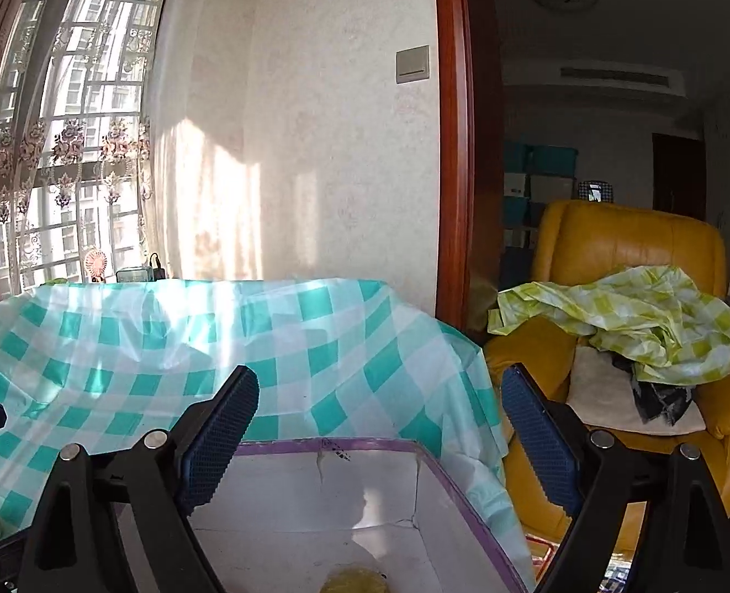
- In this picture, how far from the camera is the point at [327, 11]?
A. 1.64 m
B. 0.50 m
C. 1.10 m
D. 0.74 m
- D
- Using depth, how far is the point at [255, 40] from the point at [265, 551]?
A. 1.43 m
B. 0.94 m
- A
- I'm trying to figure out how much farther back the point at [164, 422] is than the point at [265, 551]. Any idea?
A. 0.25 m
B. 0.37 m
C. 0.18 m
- C
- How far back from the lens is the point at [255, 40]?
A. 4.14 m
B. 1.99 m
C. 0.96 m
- C
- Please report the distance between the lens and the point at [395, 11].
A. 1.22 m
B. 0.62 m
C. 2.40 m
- B
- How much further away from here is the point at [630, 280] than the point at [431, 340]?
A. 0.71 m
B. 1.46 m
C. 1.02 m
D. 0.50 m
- D
